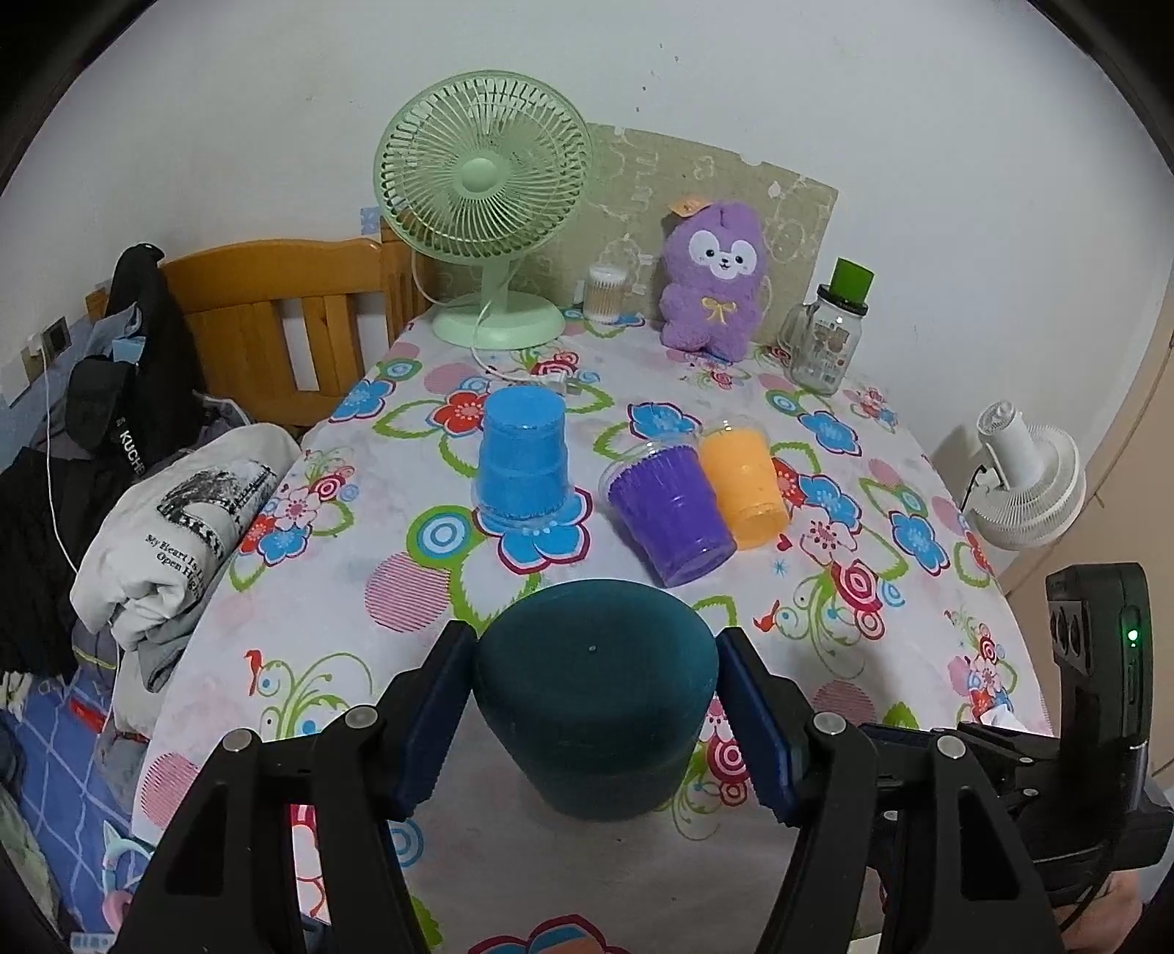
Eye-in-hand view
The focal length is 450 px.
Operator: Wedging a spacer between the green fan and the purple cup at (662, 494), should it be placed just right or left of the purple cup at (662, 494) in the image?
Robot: left
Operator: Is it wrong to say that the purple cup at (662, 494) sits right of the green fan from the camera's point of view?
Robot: no
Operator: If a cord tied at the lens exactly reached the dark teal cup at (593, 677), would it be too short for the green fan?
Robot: yes
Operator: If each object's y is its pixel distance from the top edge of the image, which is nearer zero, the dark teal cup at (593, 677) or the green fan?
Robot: the green fan
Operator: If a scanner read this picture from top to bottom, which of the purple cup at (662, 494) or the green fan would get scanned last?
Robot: the purple cup
